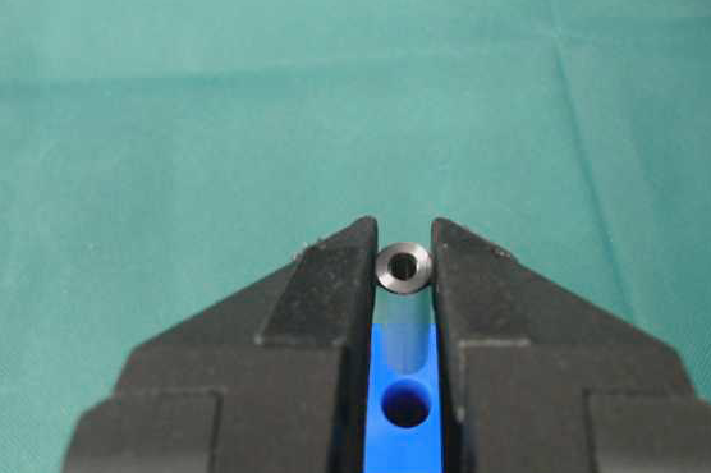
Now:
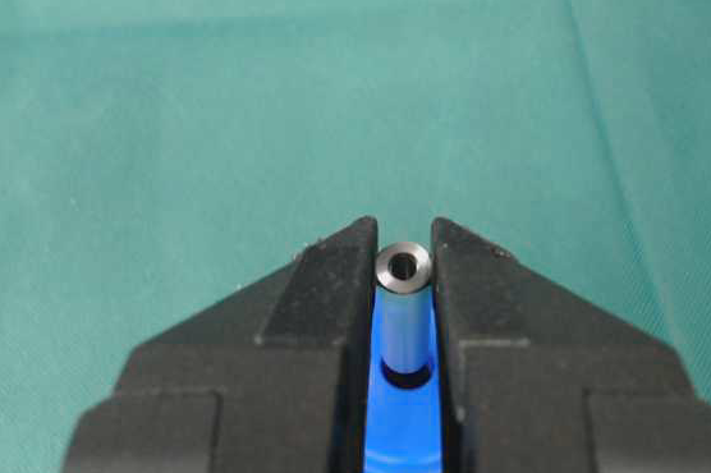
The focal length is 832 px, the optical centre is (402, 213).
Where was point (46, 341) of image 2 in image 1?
[65, 379]
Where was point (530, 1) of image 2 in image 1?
[521, 55]
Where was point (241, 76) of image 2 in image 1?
[249, 125]
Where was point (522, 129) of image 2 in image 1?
[514, 177]
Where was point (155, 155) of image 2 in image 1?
[168, 201]
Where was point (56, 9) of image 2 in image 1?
[75, 62]
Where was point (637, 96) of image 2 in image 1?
[623, 145]
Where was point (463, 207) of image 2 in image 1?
hidden
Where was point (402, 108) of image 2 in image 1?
[401, 156]
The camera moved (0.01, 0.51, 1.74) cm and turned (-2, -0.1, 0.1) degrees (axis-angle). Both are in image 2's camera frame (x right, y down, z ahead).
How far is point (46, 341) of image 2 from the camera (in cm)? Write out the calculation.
In image 1: (65, 379)
Lens distortion: small
Without the rotation = (65, 379) rotated by (2, 0.1, -0.1) degrees = (69, 349)
Shift in x = 69 - 46 = 23 px
Pixels from centre = 69 - 402 = -333 px
Depth = (focal length * move right - pixels from centre * move ahead) / shift = (832 * 0.01 - (-333) * 1.74) / 23 = (8.32 - (-579.42)) / 23 = 587.74 / 23 = 25.6 cm
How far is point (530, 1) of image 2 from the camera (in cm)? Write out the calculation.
In image 1: (521, 55)
Lens distortion: small
Without the rotation = (521, 55) rotated by (2, 0.1, -0.1) degrees = (523, 24)
Shift in y = 24 - 1 = 23 px
Pixels from centre = 24 - 213 = -189 px
Depth = (focal length * move down - pixels from centre * move ahead) / shift = (832 * 0.51 - (-189) * 1.74) / 23 = (424.32 - (-328.86)) / 23 = 753.18 / 23 = 32.7 cm
